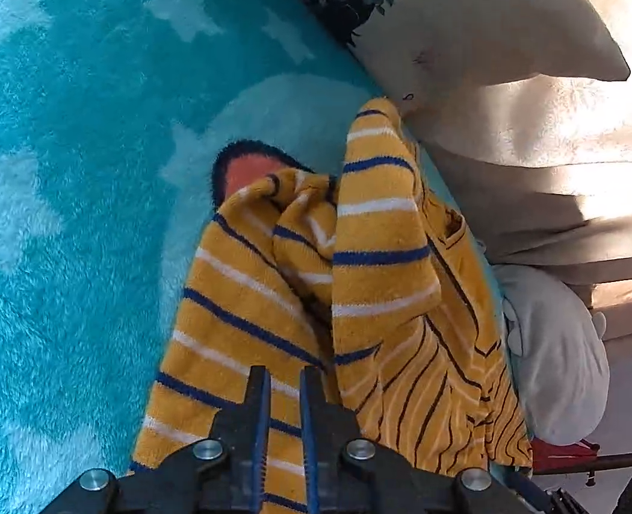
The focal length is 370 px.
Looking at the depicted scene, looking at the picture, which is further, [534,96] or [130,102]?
[534,96]

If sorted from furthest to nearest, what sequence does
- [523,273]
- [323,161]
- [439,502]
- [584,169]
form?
[523,273], [584,169], [323,161], [439,502]

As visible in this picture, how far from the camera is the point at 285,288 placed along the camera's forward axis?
0.188m

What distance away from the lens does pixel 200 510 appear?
59 millimetres

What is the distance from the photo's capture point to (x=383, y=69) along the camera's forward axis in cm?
34.3

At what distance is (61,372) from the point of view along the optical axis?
10.8 centimetres

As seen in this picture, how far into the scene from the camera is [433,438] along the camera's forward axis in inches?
10.12

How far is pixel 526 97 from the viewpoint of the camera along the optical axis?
1.035 ft

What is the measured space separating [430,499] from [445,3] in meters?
0.311

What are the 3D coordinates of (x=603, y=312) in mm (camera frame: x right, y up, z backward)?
(535, -91, -526)

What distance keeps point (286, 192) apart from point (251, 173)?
2.3 centimetres

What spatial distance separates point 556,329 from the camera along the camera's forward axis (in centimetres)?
47.0

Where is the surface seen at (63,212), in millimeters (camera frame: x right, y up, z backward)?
(-98, 19, -120)

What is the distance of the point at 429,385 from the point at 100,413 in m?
0.229

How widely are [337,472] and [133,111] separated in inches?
6.67

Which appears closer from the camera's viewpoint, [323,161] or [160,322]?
[160,322]

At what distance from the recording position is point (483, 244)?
0.579 meters

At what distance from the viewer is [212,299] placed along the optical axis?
0.161m

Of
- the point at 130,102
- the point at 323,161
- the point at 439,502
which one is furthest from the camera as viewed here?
the point at 323,161

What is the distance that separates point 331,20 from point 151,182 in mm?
259

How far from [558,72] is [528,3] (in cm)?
8.6

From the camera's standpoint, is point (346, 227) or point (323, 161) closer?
point (346, 227)

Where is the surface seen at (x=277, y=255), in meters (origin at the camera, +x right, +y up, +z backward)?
(-0.020, 0.001, -0.191)
